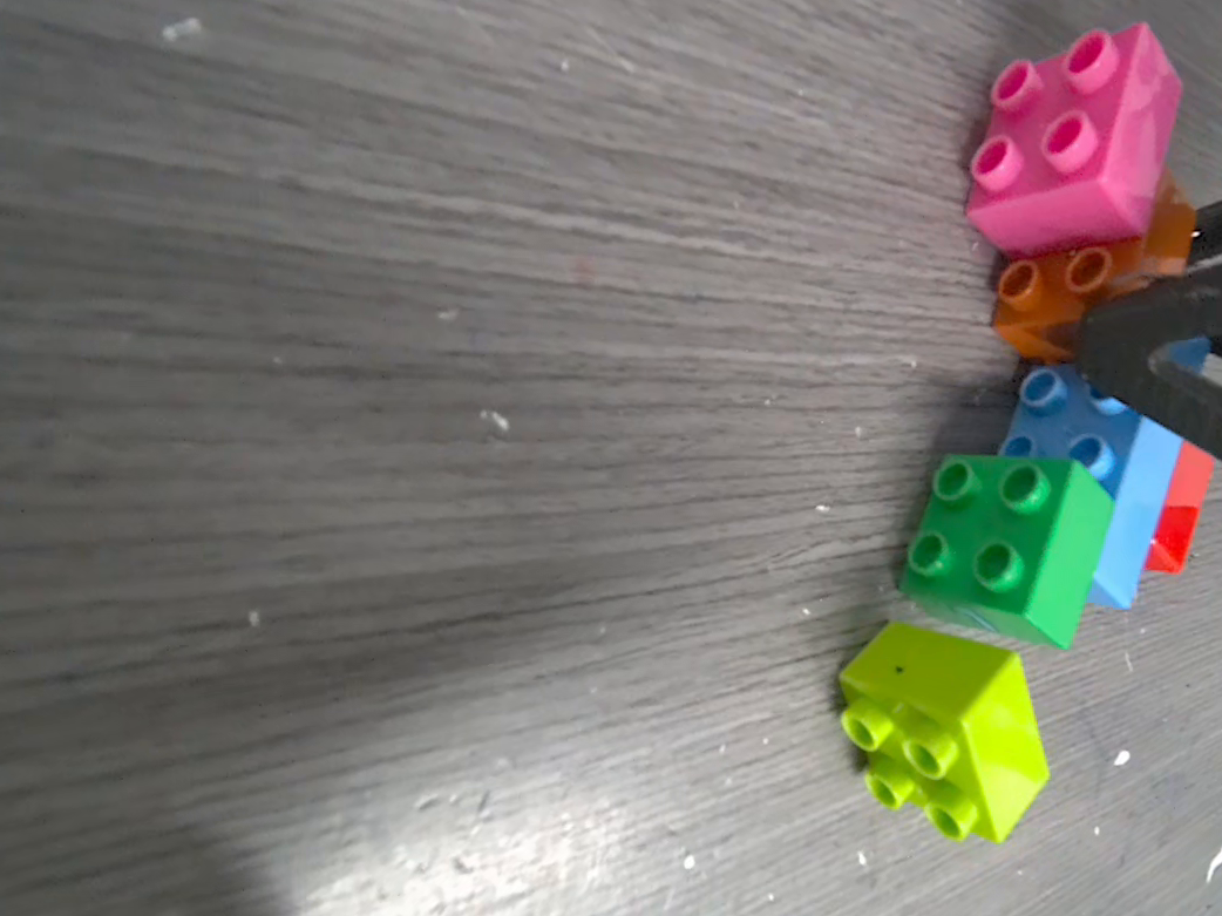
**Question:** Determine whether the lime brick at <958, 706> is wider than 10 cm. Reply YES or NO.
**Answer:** NO

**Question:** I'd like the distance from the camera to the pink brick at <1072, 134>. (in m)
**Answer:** 0.152 m

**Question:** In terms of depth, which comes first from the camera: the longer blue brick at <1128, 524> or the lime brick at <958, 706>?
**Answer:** the lime brick

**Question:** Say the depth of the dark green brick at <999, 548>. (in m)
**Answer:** 0.153 m

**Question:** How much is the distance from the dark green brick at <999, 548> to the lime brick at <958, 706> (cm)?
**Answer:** 3.1 cm

